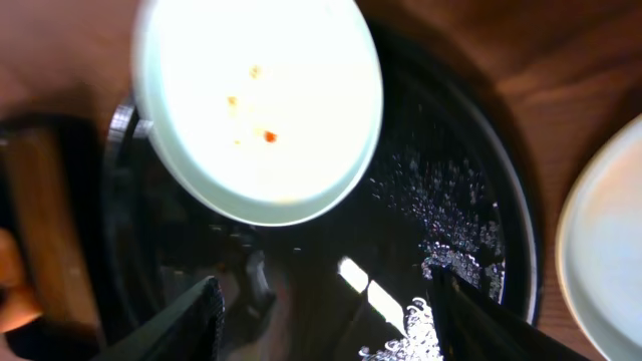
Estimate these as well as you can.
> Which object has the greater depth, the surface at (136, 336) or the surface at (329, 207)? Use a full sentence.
When the surface at (136, 336) and the surface at (329, 207) are compared by camera distance, the farther is the surface at (329, 207).
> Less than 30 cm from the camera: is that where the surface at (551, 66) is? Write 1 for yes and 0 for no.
1
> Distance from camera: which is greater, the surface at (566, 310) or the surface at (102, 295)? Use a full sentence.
Between the surface at (566, 310) and the surface at (102, 295), the one lying at greater depth is the surface at (102, 295).
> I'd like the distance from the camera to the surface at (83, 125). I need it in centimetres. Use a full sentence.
From the viewpoint of this photo, the surface at (83, 125) is 32.4 cm away.
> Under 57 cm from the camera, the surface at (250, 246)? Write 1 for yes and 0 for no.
1
